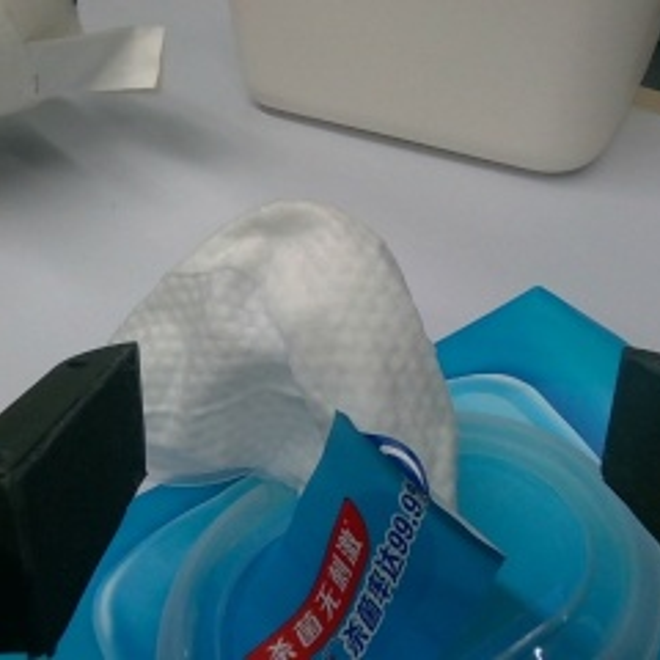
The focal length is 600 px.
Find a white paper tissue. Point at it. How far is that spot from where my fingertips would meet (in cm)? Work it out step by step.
Where the fingertips would meet: pixel (363, 364), depth ≈ 11.2 cm
White paper tissue: pixel (279, 331), depth ≈ 11.5 cm
Forward = object depth - fingertip depth = 11.5 - 11.2 = 0.3 cm
Right of the fingertips ≈ -1.6 cm
Down from the fingertips ≈ -0.6 cm
Straight-line distance = sqrt(forward^2 + right^2 + down^2) = sqrt(0.3^2 + (-1.6)^2 + (-0.6)^2) = 1.7 cm
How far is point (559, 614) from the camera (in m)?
0.114
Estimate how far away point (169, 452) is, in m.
0.133
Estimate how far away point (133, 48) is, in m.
0.316
